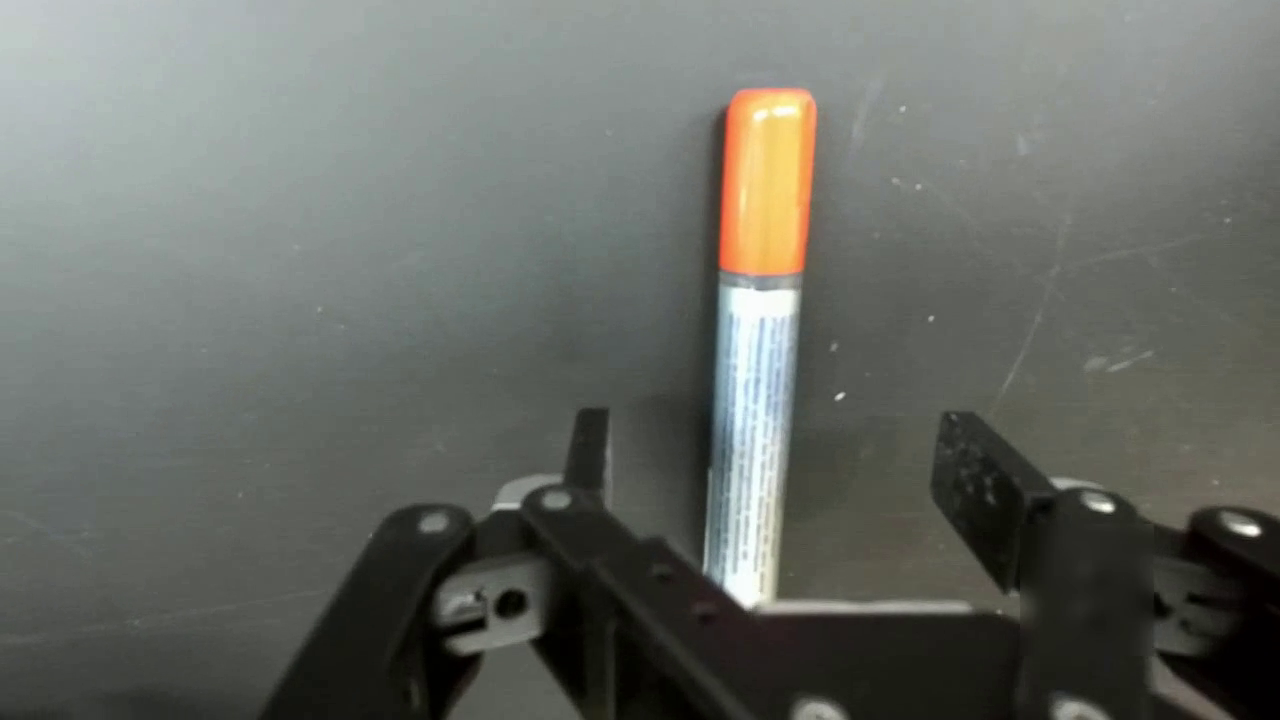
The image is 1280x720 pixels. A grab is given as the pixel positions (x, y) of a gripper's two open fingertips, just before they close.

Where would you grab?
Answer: [[666, 368], [833, 364]]

